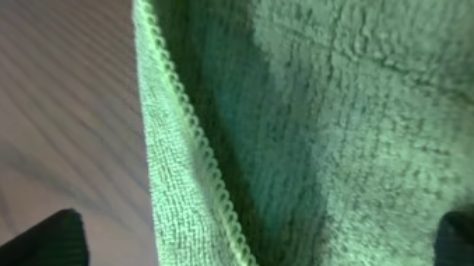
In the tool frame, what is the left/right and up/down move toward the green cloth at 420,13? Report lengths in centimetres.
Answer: right: 3.1 and up: 4.7
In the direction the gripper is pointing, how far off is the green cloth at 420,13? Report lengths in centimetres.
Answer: 1.2
